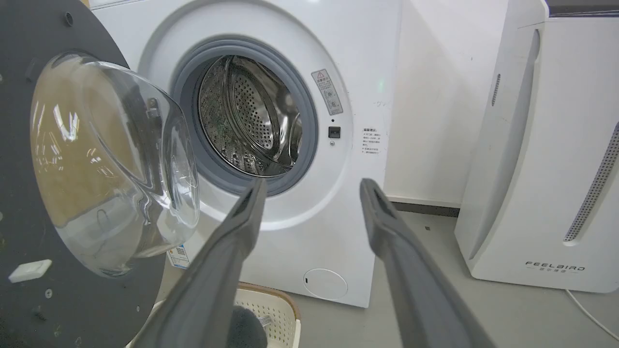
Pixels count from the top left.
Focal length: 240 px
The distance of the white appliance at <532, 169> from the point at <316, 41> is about 52.7 centimeters.
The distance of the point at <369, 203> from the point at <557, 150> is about 62.0 centimeters.
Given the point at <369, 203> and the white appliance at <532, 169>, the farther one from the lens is the white appliance at <532, 169>.
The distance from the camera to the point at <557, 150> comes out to 47.1 centimeters.
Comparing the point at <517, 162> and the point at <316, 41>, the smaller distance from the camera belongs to the point at <316, 41>.
